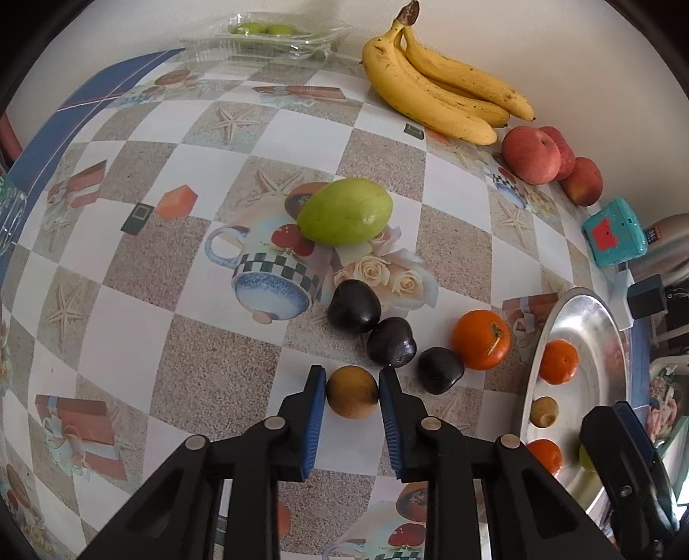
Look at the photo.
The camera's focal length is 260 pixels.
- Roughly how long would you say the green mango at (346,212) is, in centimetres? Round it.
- about 5 cm
